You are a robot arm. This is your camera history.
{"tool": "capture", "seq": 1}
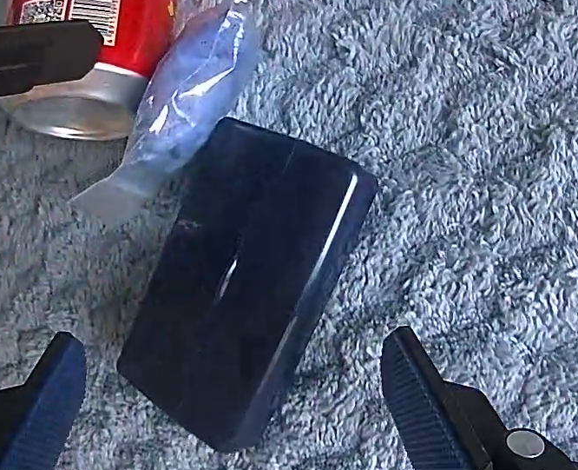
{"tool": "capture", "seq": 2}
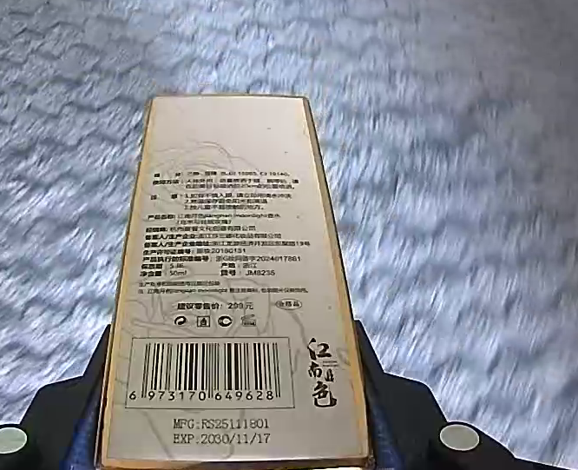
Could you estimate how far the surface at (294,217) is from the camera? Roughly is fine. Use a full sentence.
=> The photo places the surface at (294,217) at a depth of 4 inches.
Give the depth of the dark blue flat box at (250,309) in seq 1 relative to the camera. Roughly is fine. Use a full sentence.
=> The camera sees the dark blue flat box at (250,309) in seq 1 at a depth of 6 inches.
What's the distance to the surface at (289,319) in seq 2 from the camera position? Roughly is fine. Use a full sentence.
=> The depth at the surface at (289,319) in seq 2 is 4 inches.
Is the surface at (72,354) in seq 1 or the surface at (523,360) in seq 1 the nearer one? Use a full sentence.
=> Weighing the surface at (72,354) in seq 1 against the surface at (523,360) in seq 1 for camera distance, the nearer is the surface at (72,354) in seq 1.
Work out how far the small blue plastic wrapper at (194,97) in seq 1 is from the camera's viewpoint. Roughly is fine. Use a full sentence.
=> The camera sees the small blue plastic wrapper at (194,97) in seq 1 at a depth of 6 inches.
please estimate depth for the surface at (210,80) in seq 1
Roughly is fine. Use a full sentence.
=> As far as I can tell, the surface at (210,80) in seq 1 is 6 inches from the camera.
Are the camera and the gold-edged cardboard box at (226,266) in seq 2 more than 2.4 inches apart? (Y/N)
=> Y.
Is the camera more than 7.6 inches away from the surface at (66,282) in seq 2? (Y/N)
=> Y.
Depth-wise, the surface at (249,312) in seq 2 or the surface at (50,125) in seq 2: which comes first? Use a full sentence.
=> When the surface at (249,312) in seq 2 and the surface at (50,125) in seq 2 are compared by distance to the camera, the closer is the surface at (249,312) in seq 2.
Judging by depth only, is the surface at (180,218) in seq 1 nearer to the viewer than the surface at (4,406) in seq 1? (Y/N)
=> N.
